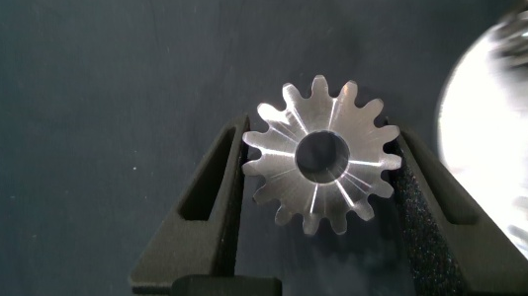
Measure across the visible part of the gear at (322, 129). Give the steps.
Real span ≈ 4.4 cm
Endpoints: (322, 76), (322, 217)
Span in pixels = 217 − 76 = 141 px
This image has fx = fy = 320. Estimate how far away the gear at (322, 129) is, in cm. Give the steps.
Depth = focal length × real span ÷ span in pixels = 320 × 4.4 ÷ 141 = 10.0 cm
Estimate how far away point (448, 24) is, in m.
0.17
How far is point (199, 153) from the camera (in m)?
0.18
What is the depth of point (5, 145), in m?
0.19
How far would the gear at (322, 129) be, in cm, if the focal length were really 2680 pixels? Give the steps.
Depth = focal length × real span ÷ span in pixels = 2680 × 4.4 ÷ 141 = 83.6 cm
